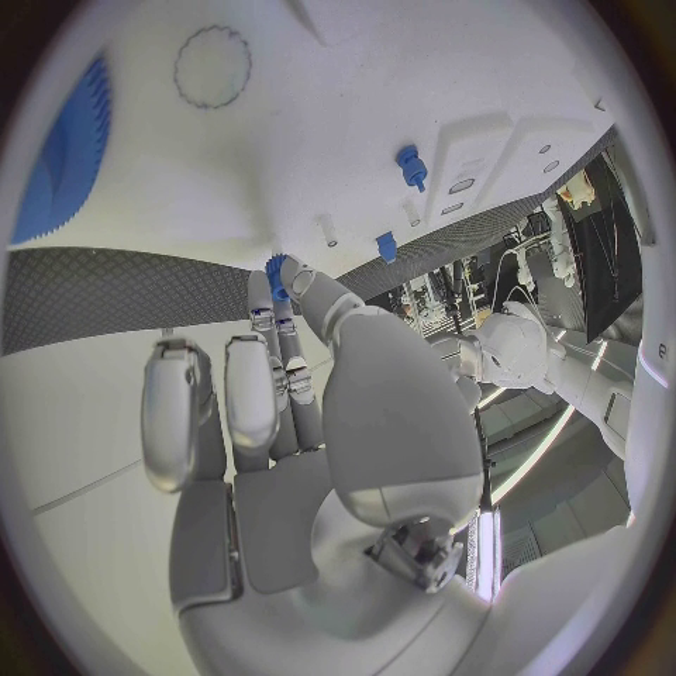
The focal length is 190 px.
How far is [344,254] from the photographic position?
0.641 ft

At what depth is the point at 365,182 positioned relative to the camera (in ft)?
0.331

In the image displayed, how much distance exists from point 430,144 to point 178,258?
16.2cm

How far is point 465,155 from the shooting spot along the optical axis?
0.279 ft

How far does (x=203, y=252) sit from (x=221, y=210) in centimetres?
3.4

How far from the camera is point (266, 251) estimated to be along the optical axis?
5.27 inches

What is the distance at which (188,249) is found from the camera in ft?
0.296

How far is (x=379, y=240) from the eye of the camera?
0.600ft

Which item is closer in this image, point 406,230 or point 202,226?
point 202,226

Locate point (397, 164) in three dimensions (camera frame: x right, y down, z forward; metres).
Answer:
(0.039, -0.083, 0.092)

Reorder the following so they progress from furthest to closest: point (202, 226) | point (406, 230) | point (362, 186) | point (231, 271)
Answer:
point (406, 230) → point (231, 271) → point (362, 186) → point (202, 226)

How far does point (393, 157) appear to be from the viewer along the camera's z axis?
8.6 centimetres

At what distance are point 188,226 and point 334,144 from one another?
0.079 m

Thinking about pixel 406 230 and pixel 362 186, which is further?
pixel 406 230

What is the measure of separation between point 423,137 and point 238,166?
0.305 feet

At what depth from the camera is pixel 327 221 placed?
0.422 feet

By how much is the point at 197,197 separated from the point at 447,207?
0.203 metres

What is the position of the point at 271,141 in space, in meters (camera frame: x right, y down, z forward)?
(-0.024, -0.061, 0.057)

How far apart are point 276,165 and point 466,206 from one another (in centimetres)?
19.6

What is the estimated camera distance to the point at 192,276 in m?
0.122

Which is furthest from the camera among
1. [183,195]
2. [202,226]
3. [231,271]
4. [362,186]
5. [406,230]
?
[406,230]

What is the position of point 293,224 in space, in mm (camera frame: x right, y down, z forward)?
(-25, -60, 117)
